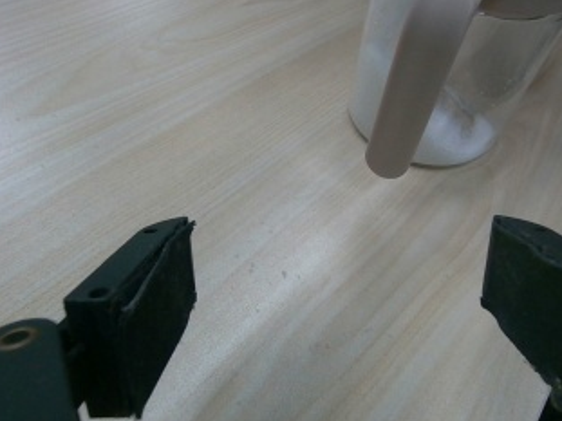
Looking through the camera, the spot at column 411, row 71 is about 11.6 cm away.
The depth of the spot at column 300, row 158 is 18.5 cm.
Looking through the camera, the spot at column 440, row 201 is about 17.3 cm away.
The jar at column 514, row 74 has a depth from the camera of 14.8 cm.
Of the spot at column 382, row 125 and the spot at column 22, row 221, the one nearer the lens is the spot at column 382, row 125.
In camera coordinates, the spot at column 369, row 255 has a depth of 15.4 cm.
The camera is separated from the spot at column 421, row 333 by 13.6 cm.
